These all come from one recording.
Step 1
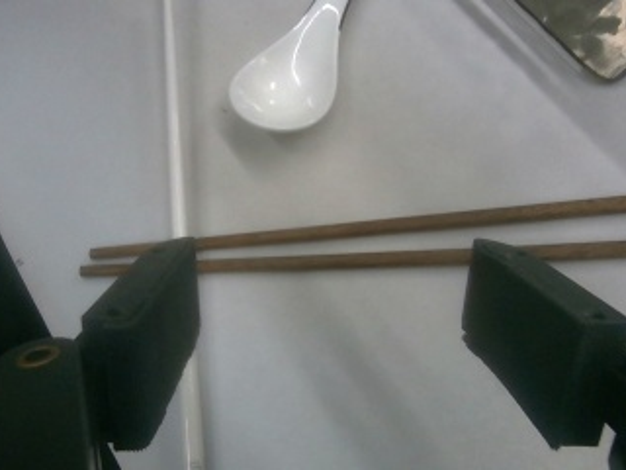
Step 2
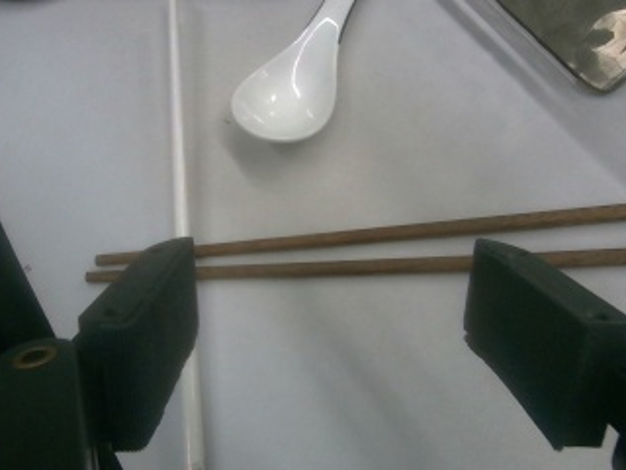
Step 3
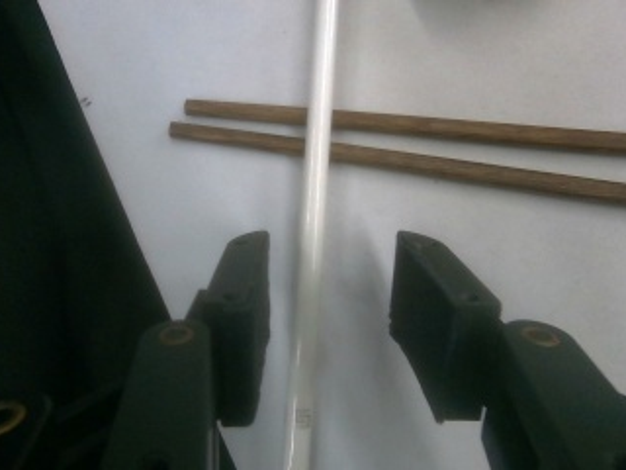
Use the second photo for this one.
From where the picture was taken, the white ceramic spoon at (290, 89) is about 0.189m away.
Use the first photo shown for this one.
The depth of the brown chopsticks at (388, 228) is 0.177m.
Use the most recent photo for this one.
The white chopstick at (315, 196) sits 0.122m from the camera.
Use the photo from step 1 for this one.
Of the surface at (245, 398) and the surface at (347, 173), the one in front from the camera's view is the surface at (245, 398).
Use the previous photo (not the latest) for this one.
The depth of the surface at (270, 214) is 0.184m.
